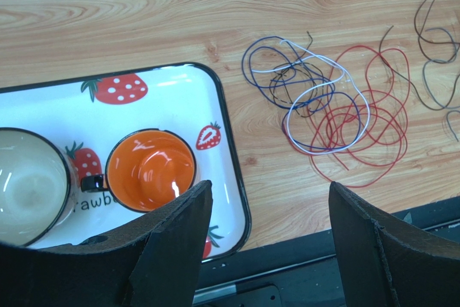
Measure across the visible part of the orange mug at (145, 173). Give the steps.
True span ≈ 8.8 cm
Edges: (117, 201), (181, 138)
Span in the image = √((181 − 117)² + (201 − 138)²) = 90 px
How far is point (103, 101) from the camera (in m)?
0.371
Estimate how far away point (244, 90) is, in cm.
40.8
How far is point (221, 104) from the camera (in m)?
0.387
